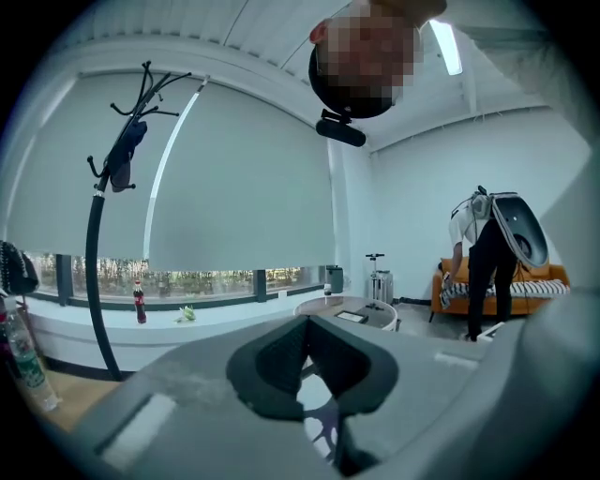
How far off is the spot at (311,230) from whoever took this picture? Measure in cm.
That's 141.6 centimetres.

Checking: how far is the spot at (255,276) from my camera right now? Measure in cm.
Estimated at 109.0 centimetres.

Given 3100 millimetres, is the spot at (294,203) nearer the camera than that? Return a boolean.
True

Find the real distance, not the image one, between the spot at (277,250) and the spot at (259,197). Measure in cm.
That's roughly 46.6 centimetres.

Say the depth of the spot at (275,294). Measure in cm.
118.3 centimetres.

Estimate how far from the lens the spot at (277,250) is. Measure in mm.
That's 1160 millimetres.

